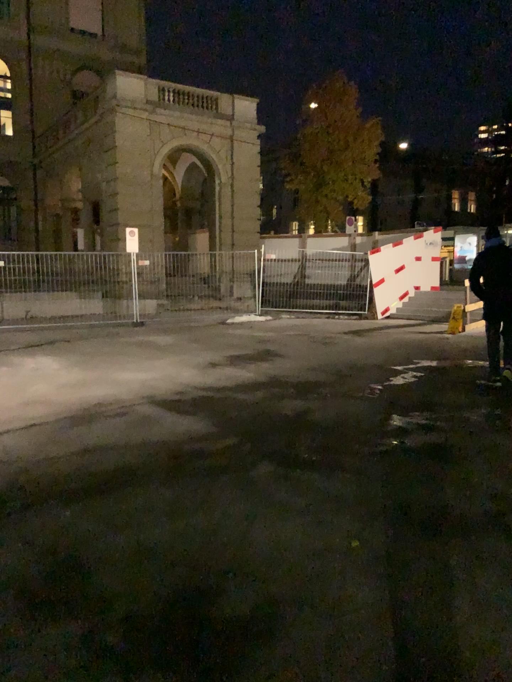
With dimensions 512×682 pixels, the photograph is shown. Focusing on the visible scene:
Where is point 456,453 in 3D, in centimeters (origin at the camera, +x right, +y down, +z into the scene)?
(147, 87, 415)

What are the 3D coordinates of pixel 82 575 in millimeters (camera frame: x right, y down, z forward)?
(-801, 1126, 2641)

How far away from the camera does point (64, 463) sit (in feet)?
13.7

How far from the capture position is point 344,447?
438 centimetres

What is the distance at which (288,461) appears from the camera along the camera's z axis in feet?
13.5

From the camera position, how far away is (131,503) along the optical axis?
3.45m

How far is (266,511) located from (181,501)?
0.55 m

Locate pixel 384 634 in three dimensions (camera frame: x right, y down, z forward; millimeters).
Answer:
(499, 1163, 2195)

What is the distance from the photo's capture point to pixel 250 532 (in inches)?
119

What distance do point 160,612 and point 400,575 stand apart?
42.5 inches

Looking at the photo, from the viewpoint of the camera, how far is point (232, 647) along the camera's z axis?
2148mm

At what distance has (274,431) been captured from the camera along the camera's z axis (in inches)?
189

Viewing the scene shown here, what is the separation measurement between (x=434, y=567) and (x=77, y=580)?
1.65 metres

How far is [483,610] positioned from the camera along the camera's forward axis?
231 cm

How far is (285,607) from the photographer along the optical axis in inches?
93.3
